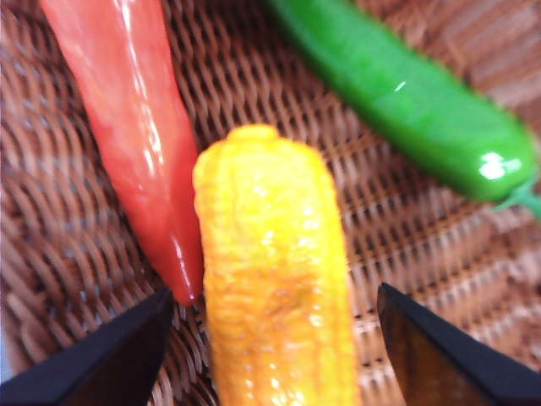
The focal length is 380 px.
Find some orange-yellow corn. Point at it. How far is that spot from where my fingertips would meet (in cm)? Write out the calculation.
Where the fingertips would meet: pixel (280, 295), depth ≈ 12.3 cm
Orange-yellow corn: pixel (271, 280), depth ≈ 11.1 cm
Forward = object depth − fingertip depth = 11.1 − 12.3 = -1.2 cm
Right of the fingertips ≈ -0.2 cm
Down from the fingertips ≈ -0.7 cm
Total distance = √(forward² + right² + down²) = √((-1.2)² + (-0.2)² + (-0.7)²) = 1.4 cm
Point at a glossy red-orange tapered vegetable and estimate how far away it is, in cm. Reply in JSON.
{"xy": [136, 136], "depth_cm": 13.2}
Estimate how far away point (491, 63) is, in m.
0.155
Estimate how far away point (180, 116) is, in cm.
13.6
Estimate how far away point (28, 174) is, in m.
0.117
